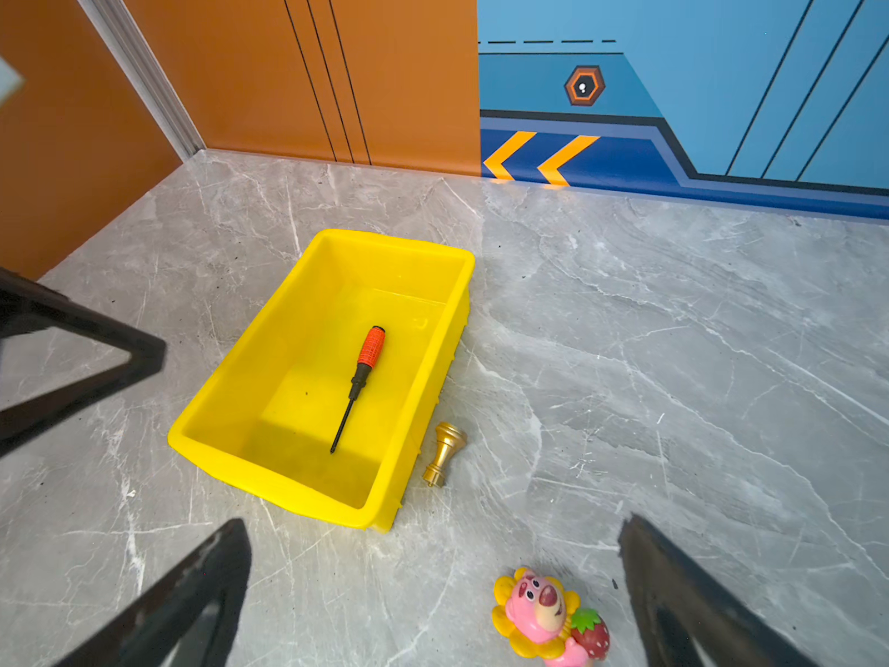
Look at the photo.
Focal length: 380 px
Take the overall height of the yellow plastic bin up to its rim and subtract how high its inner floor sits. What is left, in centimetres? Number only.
7.4

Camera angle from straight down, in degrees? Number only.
38

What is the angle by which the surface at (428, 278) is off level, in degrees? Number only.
90

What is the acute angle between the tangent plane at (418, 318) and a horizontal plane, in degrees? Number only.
1

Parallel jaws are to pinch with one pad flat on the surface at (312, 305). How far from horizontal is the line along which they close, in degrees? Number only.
2

